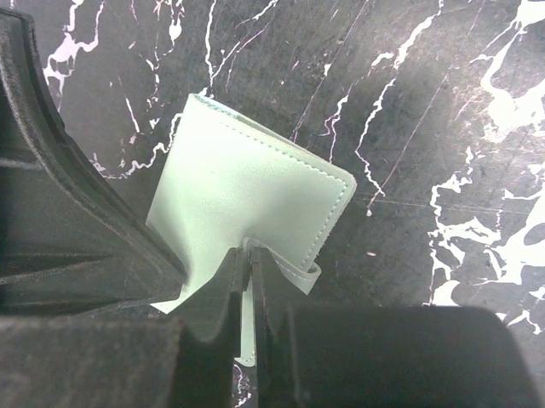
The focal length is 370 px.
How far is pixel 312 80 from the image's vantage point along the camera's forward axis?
14.6 centimetres

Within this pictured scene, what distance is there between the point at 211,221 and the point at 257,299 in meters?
0.073

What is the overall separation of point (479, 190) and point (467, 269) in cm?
3.1

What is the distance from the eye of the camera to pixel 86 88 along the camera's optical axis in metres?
0.180

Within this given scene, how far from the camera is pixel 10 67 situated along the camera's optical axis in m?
0.086

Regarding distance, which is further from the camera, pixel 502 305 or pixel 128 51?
pixel 128 51

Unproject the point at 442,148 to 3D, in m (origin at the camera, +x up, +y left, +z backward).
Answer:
(0.020, -0.062, -0.138)

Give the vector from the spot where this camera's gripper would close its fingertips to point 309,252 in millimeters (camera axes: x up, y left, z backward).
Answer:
(1, -24, 0)

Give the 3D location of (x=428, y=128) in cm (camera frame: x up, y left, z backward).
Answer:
(2.7, -5.7, -13.7)

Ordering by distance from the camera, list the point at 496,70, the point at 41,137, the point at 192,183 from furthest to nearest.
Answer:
the point at 192,183 → the point at 496,70 → the point at 41,137

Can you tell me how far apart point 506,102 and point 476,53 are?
20 mm

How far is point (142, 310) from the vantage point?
0.195m

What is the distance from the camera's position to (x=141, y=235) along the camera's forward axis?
14.4 centimetres

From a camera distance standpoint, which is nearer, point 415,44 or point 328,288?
point 415,44

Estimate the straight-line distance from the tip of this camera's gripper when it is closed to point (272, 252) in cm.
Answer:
1.0

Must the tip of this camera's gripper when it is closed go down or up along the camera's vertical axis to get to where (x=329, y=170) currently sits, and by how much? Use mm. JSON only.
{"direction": "up", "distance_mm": 33}

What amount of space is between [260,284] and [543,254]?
107 millimetres

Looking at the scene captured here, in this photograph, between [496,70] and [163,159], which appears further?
[163,159]

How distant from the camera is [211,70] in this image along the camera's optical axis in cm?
15.7

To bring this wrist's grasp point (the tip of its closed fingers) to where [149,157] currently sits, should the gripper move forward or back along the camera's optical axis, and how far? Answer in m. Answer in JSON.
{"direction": "forward", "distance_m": 0.029}

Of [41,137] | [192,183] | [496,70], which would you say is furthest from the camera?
[192,183]

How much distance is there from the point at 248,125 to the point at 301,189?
34 mm

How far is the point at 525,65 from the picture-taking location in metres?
0.124

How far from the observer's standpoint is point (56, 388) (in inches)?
1.14

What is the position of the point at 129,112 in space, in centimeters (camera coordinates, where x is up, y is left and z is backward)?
(4.4, 6.9, -17.5)

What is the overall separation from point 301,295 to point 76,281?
0.295 ft

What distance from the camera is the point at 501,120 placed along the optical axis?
13.0 centimetres
